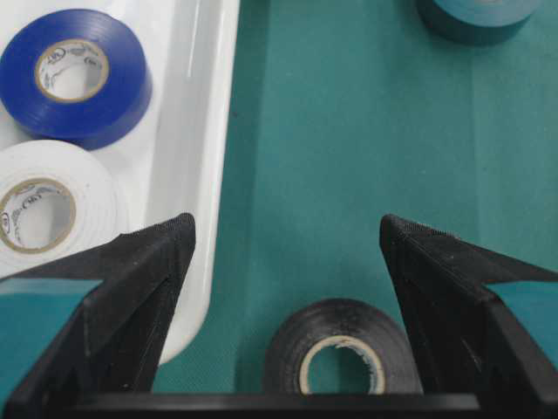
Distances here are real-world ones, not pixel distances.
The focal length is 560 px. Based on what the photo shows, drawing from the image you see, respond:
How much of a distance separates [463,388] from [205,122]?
0.17 meters

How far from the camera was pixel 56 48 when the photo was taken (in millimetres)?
287

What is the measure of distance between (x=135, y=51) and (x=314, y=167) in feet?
0.36

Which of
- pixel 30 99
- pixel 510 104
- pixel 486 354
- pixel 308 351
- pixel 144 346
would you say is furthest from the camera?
pixel 510 104

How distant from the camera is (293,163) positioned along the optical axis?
290 millimetres

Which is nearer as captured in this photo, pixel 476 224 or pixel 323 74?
pixel 476 224

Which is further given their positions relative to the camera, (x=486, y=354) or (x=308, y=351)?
(x=308, y=351)

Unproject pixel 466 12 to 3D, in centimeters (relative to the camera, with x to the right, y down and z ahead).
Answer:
(10.6, -10.4, 29.9)

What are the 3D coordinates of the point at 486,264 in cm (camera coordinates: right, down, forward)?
(4.2, 1.1, 10.9)

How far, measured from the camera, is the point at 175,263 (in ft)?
0.49

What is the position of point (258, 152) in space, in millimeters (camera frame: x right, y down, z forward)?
(-6, -28, 291)

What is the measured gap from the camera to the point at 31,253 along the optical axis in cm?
25.3

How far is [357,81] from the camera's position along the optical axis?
306 mm

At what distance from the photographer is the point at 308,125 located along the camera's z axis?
0.30 meters

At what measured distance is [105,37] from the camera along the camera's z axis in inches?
11.35

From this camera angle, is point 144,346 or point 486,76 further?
point 486,76

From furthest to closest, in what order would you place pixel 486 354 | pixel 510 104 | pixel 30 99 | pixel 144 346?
pixel 510 104 → pixel 30 99 → pixel 144 346 → pixel 486 354

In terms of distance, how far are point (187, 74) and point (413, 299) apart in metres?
0.21

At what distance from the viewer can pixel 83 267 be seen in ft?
0.38

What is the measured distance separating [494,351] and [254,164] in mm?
212

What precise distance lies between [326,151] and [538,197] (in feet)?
0.37

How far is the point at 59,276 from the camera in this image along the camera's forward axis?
109 mm

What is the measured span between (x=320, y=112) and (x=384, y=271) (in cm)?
9.1
